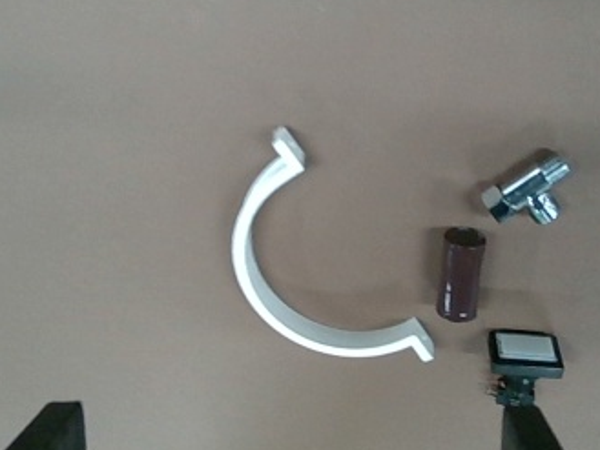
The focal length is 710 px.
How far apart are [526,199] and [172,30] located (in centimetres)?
25.5

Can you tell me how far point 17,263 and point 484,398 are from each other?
0.373 metres

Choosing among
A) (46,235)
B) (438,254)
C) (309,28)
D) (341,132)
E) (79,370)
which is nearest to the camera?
(309,28)

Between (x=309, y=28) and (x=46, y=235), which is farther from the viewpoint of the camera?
(x=46, y=235)

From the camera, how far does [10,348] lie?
0.588 metres

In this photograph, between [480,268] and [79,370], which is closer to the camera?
[480,268]

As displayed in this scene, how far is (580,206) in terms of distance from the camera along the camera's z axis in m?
0.473

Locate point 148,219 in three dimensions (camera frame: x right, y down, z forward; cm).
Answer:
(-10.9, -0.5, 51.9)

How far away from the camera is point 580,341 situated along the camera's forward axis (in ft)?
1.707

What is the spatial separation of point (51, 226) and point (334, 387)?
24.8 cm

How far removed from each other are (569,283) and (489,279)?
5.7 centimetres

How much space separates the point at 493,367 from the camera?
0.503 m

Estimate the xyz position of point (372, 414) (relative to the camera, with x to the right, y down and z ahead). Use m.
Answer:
(0.059, 0.151, 0.574)

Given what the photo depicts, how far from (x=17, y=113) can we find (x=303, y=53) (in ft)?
0.673

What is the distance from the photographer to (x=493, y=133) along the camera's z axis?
18.05 inches

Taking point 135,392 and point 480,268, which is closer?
point 480,268

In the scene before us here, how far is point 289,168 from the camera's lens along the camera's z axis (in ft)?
1.526

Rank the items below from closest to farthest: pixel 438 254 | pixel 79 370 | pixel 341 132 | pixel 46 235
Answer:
pixel 341 132, pixel 438 254, pixel 46 235, pixel 79 370

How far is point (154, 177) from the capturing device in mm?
504

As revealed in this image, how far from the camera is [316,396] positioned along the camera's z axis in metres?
0.572

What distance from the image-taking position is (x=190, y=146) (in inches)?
19.27

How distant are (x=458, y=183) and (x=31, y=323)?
0.350 m

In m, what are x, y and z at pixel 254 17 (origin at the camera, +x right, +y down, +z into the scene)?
(-0.029, -0.133, 0.444)
